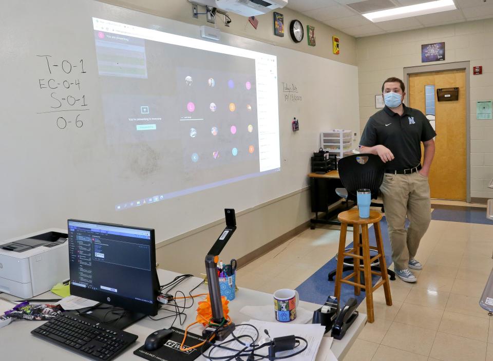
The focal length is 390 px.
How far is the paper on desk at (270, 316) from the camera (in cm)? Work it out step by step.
Edges: (239, 311), (312, 316)
Real size ≈ 29.9 cm
Size in the image = √((312 - 239)² + (316 - 311)²) = 73 px
Depth = focal length · real size / size in the image = 390 · 29.9 / 73 = 159.7 cm
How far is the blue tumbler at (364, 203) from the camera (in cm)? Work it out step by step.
Edges: (363, 189), (364, 218)
Real size ≈ 22.1 cm
Size in the image = √((364 - 363)² + (218 - 189)²) = 29 px
Depth = focal length · real size / size in the image = 390 · 22.1 / 29 = 297.2 cm
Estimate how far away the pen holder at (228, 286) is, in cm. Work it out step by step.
Edges: (222, 271), (230, 301)
Real size ≈ 13.8 cm
Size in the image = √((230 - 222)² + (301 - 271)²) = 31 px
Depth = focal length · real size / size in the image = 390 · 13.8 / 31 = 173.6 cm
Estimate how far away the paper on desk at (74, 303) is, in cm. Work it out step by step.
Edges: (55, 303), (99, 302)
Real size ≈ 20.1 cm
Size in the image = √((99 - 55)² + (303 - 302)²) = 44 px
Depth = focal length · real size / size in the image = 390 · 20.1 / 44 = 178.2 cm
